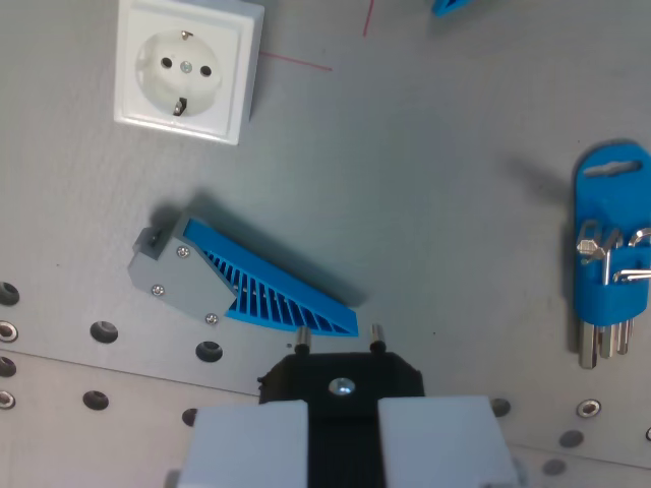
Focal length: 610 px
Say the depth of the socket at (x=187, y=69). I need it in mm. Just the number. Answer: 302
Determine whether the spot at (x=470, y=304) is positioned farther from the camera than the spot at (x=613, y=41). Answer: yes
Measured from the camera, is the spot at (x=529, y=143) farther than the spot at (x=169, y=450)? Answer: no
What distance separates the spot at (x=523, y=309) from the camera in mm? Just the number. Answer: 411
